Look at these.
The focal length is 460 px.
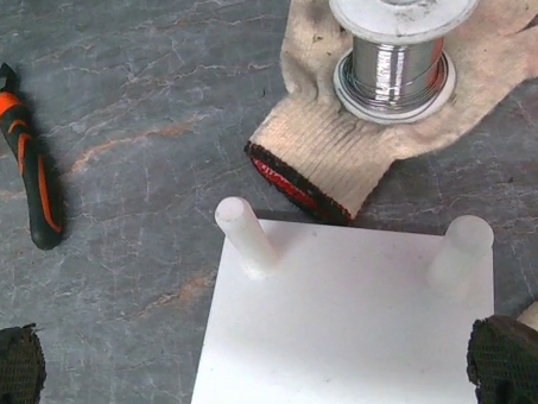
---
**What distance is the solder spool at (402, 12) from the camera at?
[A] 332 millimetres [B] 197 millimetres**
B

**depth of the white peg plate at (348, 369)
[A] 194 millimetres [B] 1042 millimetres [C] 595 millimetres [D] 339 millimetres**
A

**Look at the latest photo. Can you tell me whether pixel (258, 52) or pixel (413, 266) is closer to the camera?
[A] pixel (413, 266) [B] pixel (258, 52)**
A

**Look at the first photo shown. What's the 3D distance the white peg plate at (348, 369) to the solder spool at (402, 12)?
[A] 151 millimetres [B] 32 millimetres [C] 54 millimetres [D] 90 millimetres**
A

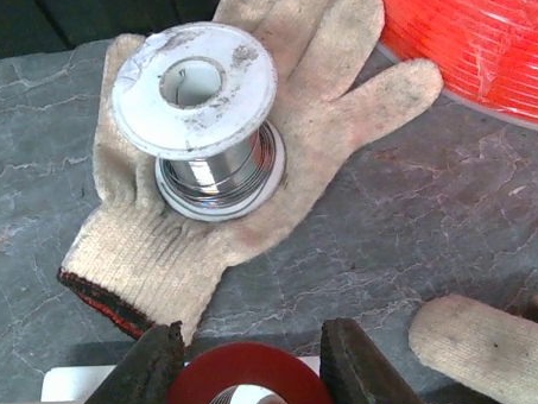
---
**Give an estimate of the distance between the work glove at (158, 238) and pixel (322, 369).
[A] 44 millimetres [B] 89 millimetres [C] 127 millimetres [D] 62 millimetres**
C

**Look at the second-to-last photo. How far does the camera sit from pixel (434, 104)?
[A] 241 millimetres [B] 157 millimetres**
A

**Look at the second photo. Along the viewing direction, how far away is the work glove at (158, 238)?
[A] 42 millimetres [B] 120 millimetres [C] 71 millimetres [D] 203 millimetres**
D

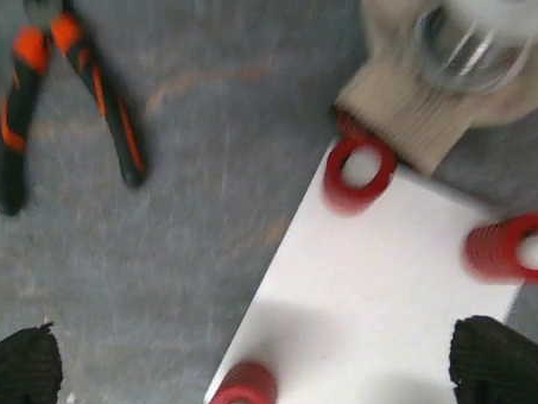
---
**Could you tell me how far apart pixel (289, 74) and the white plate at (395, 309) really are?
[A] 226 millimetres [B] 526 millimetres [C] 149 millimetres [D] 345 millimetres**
C

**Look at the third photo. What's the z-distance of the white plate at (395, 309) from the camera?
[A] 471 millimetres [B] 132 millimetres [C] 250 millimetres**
C

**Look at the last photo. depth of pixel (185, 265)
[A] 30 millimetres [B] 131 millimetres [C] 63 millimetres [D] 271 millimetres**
D

